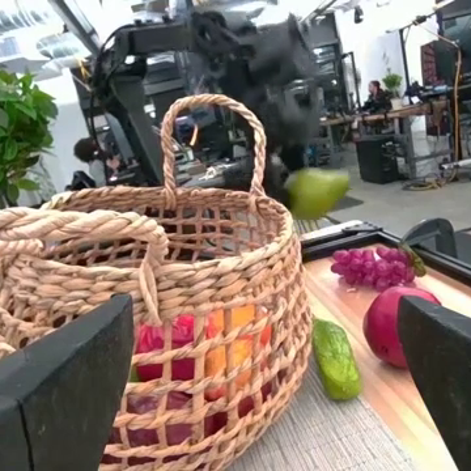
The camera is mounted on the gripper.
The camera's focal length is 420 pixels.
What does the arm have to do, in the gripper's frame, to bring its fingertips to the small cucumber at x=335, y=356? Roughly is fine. Move 9 centimetres right, 19 centimetres down and 24 centimetres forward.
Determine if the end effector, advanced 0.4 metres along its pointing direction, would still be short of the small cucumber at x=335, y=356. No
